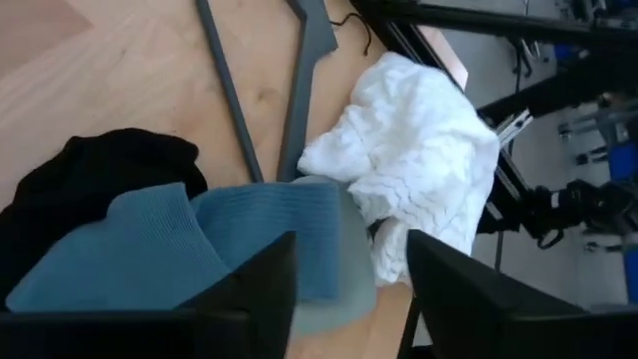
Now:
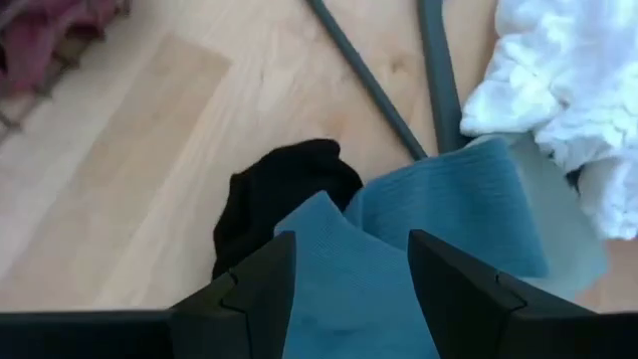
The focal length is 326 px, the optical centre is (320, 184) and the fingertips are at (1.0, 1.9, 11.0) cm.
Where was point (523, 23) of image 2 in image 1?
[365, 100]
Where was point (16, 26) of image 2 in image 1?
out of view
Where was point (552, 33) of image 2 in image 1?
[378, 113]
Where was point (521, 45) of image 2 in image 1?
[359, 115]
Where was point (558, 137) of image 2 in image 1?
[361, 190]
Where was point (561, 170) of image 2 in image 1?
[364, 220]
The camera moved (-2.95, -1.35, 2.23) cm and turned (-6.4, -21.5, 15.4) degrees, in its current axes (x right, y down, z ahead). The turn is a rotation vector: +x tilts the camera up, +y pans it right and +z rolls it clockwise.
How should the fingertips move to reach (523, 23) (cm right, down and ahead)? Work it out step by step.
In image 1: (365, 100)
Lens distortion: small
Corrected for the turn = (365, 100) rotated by (6.4, 21.5, -15.4) degrees = (471, 18)
Shift in x = 471 - 523 = -52 px
Pixels from centre = 471 - 320 = 151 px
Depth = (focal length * move right - pixels from centre * move ahead) / shift = (326 * (-2.95) - 151 * 2.23) / (-52) = (-961.7 - 336.73) / (-52) = -1298.43 / (-52) = 25.0 cm
Right of the camera: about 15.8 cm
Down from the camera: about -12.5 cm
Offset = (right, down, depth) - fingertips = (15.8, -12.5, 25.0) - (1.0, 1.9, 11.0) = (14.8, -14.4, 14.0) cm
Between the fingers? no
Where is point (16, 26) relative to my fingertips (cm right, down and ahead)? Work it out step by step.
In image 1: out of view, so can't triangulate
Depth: about 17.2 cm
Right of the camera: about -16.2 cm
Down from the camera: about -8.4 cm
Offset = (right, down, depth) - fingertips = (-16.2, -8.4, 17.2) - (1.0, 1.9, 11.0) = (-17.2, -10.3, 6.2) cm
Between the fingers? no
